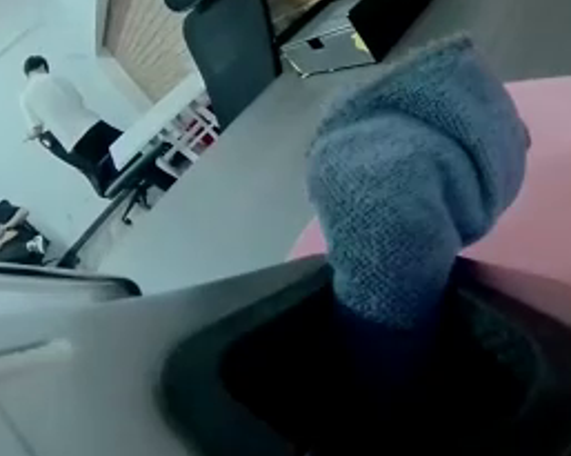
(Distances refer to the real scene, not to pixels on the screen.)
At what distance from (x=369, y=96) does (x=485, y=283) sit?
6.0 centimetres

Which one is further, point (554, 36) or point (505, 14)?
point (505, 14)

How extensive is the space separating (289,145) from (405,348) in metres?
0.340

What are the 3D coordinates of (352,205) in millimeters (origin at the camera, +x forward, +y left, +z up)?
(86, -16, 5)

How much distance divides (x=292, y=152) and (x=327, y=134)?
302mm

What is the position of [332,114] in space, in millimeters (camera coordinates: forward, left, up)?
(96, -13, 33)

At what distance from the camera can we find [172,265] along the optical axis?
41.7cm

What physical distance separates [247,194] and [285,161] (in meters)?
0.057

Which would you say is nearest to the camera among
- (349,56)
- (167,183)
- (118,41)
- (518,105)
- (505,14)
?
(518,105)

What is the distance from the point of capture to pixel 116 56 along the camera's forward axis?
10.684 feet

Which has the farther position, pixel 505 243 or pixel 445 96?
pixel 505 243

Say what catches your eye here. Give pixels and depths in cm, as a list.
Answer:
- blue cloth (412, 165): 8.1 cm

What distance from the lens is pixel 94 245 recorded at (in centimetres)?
377.5

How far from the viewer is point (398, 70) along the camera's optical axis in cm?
8.4

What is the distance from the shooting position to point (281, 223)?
12.64 inches

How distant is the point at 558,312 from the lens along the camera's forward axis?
61 millimetres

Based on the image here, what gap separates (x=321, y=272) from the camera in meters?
0.094

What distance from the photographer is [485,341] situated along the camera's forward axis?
7.6cm
